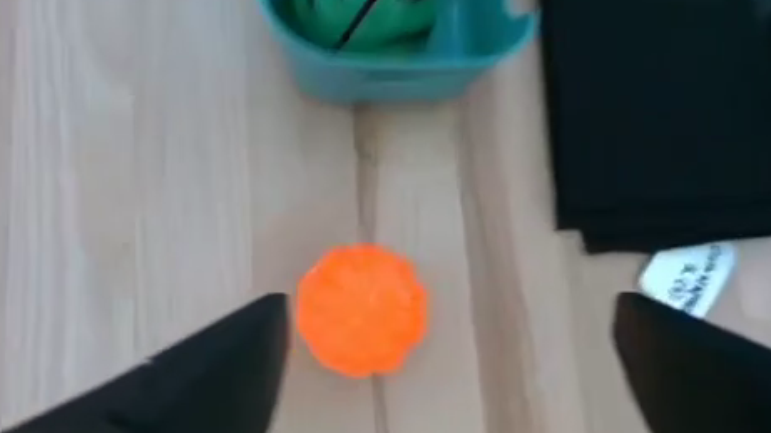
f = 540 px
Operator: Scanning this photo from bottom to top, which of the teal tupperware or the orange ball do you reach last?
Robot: The teal tupperware.
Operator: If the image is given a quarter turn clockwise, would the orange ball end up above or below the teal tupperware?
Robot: Above.
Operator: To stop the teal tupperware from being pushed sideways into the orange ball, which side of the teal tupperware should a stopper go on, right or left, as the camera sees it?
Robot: Left.
